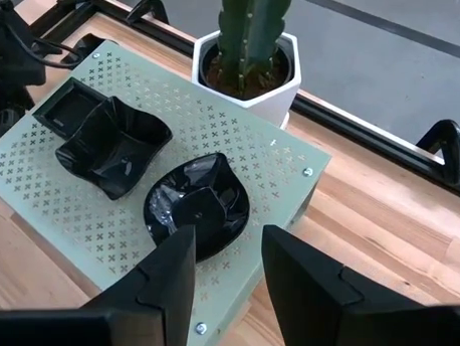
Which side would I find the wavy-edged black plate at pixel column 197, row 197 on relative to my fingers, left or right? The wavy-edged black plate at pixel column 197, row 197? left.
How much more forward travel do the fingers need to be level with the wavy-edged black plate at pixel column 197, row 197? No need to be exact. Looks like 17 cm.
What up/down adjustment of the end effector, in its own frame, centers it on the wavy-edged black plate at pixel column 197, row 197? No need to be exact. It's 6 cm down in the gripper's frame.
